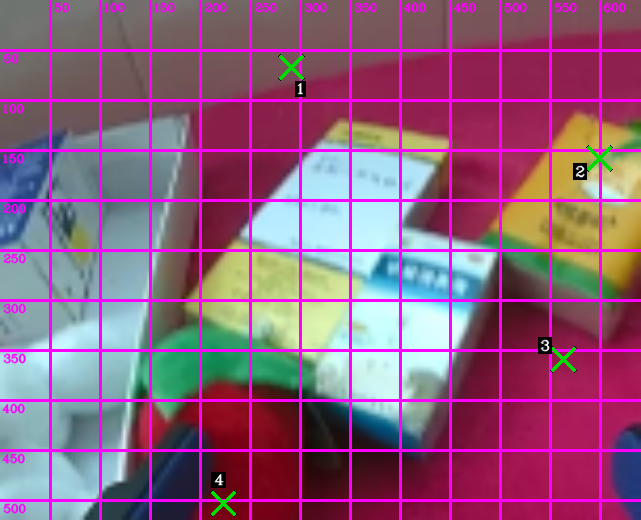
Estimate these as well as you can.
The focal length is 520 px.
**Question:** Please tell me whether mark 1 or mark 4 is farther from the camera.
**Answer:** Mark 1.

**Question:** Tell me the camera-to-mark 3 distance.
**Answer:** 15.8 centimeters.

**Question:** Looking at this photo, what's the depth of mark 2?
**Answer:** 16.4 centimeters.

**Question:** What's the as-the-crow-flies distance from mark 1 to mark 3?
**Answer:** 24.3 centimeters.

